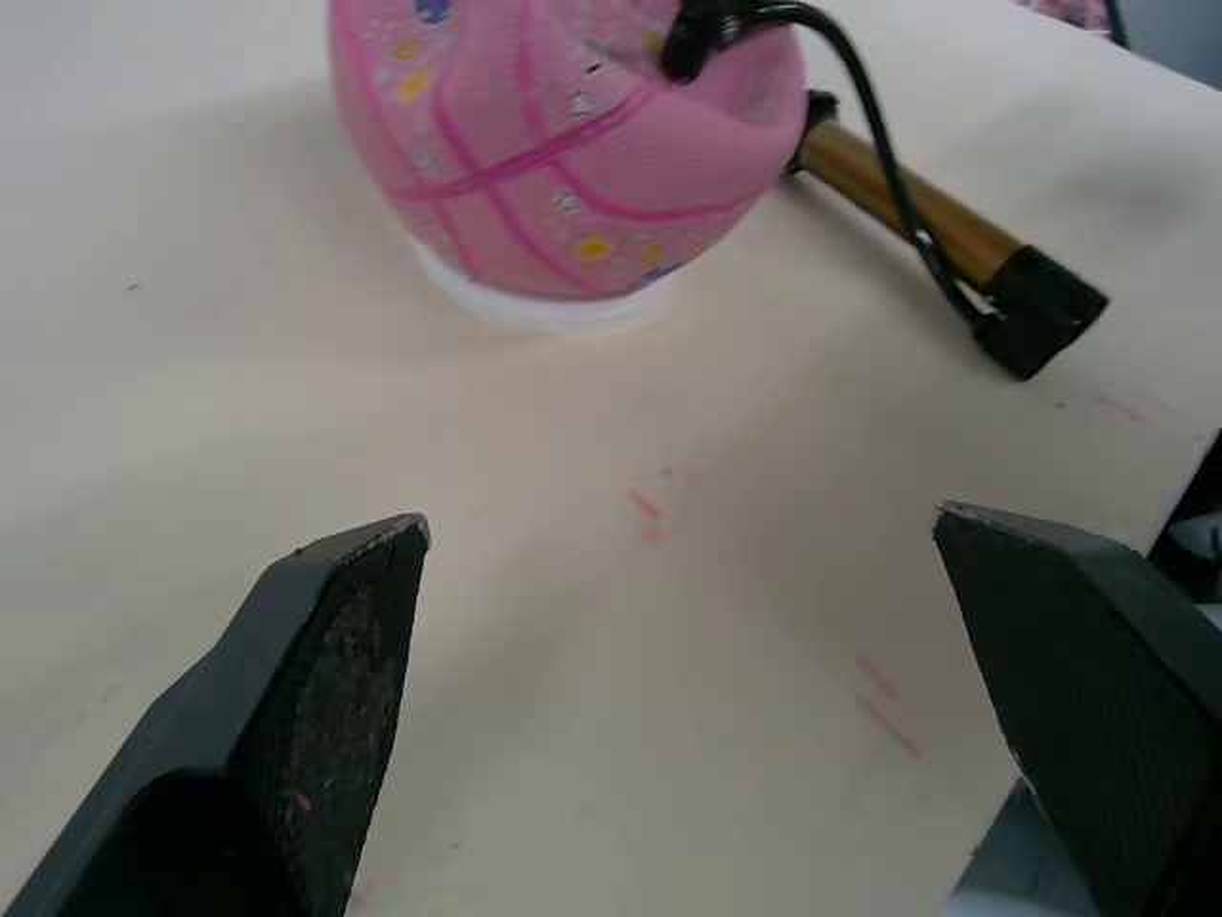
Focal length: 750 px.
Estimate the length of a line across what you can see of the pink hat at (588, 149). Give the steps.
True size ≈ 14.3 cm
Edge pixels: (359, 149), (793, 149)
Size in the image = 793 - 359 = 434 px
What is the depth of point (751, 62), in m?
0.255
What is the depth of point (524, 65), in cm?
20.0
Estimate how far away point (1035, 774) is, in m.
0.079
